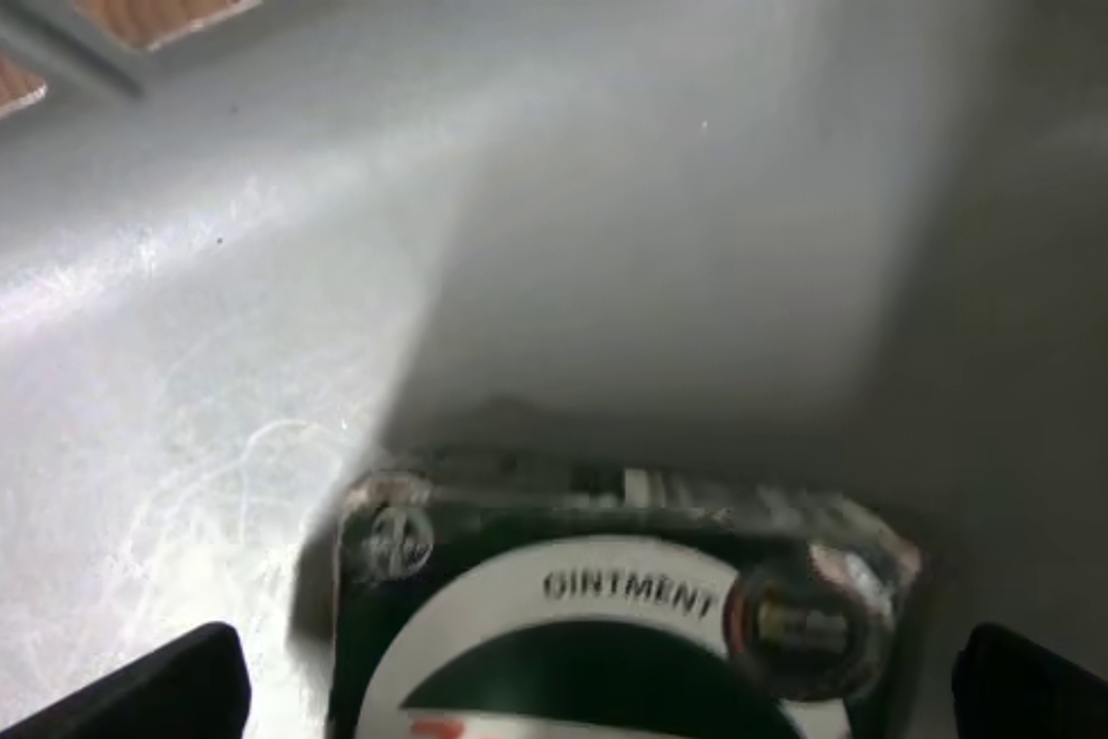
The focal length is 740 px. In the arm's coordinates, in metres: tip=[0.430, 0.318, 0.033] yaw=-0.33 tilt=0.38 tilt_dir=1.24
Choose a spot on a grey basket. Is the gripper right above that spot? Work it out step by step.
Grey basket: at (134, 388)
Going straight down, the gripper lands at: (586, 669)
Offset right in the image ≈ -0.065 m
Offset up in the image ≈ 0.036 m
Image right, in the arm's axes = (cos(yaw), sin(yaw)) = (cos(-0.33), sin(-0.33)) = (0.946, -0.324)
Image up, in the arm's axes = (-sin(yaw), cos(yaw)) = (0.324, 0.946)
Move = offset right × image right + offset up × image up = -0.065 × (0.946, -0.324) + 0.036 × (0.324, 0.946) = (-0.050, 0.055) m
New position = tip + move = (0.430, 0.318) + (-0.050, 0.055) = (0.380, 0.373) m
Length of the move = √((-0.050)² + 0.055²) = 0.074 m
Lined up (within 0.02 m)? 0.074 ≥ 0.02, so no
